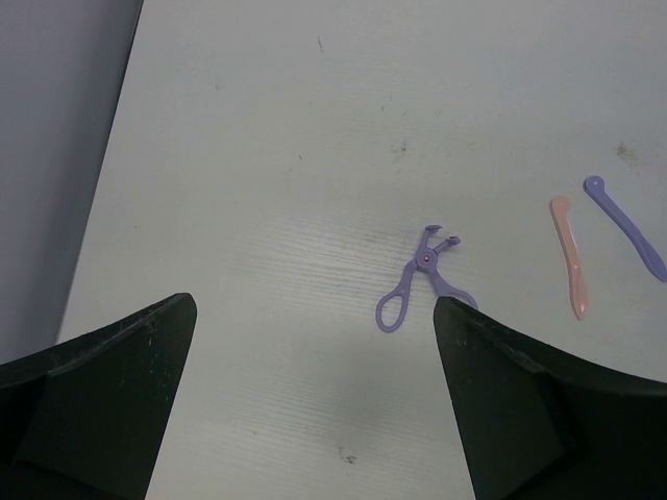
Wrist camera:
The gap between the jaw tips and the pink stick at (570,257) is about 0.286 m.
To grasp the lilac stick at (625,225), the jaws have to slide right.
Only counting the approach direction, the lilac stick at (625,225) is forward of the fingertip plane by 0.158 m.
